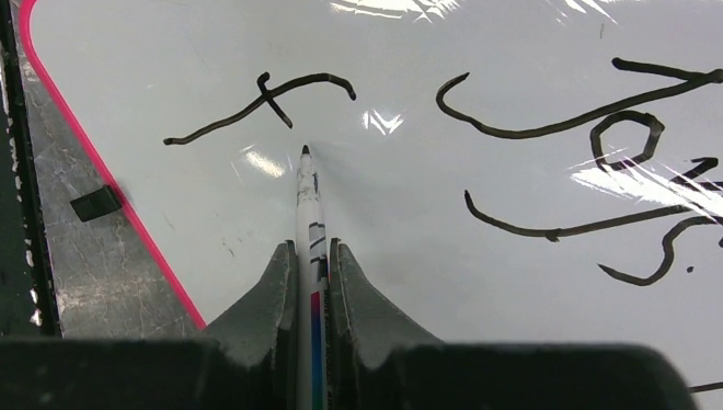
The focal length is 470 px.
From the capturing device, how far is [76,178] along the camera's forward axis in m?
0.248

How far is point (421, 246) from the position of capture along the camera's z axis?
19.8 cm

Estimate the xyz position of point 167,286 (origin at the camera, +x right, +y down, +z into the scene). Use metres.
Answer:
(-0.113, 0.047, 0.266)

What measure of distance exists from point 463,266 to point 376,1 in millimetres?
108

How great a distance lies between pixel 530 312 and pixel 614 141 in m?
0.073

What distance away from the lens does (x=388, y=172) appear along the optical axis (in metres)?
0.191

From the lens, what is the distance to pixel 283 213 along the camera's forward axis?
0.211 metres

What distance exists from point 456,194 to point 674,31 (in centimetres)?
8.5

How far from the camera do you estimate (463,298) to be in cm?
20.2

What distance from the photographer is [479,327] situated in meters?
0.204

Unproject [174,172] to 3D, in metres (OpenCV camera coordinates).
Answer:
(-0.089, -0.015, 0.219)

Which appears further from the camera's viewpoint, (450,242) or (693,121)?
(450,242)

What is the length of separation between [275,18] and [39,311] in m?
0.205

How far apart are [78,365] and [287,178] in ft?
0.572

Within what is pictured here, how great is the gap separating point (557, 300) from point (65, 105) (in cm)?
24.1

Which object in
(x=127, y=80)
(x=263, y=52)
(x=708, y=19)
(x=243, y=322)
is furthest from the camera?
(x=127, y=80)

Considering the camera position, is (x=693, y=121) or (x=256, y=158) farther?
(x=256, y=158)

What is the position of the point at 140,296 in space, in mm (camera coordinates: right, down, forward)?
(-127, 53, 262)

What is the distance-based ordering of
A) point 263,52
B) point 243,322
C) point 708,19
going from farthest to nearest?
point 263,52 → point 708,19 → point 243,322

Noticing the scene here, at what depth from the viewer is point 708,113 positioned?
0.157 meters

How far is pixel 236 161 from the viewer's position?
0.208m

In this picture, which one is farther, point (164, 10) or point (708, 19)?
point (164, 10)

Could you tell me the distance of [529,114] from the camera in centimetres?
17.1
